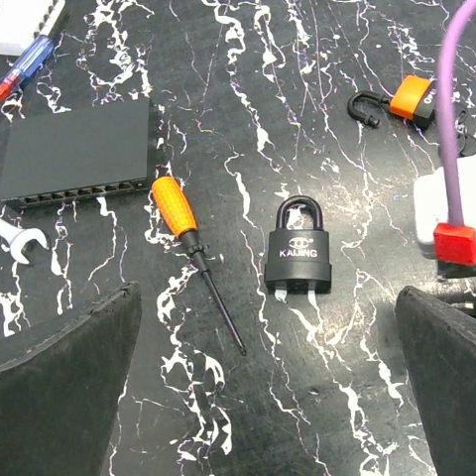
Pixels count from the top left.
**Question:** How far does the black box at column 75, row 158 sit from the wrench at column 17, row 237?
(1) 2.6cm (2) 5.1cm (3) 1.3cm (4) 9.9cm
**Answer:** 4

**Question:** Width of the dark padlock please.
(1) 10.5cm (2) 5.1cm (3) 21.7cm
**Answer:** 2

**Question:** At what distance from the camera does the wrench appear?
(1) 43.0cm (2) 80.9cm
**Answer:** 1

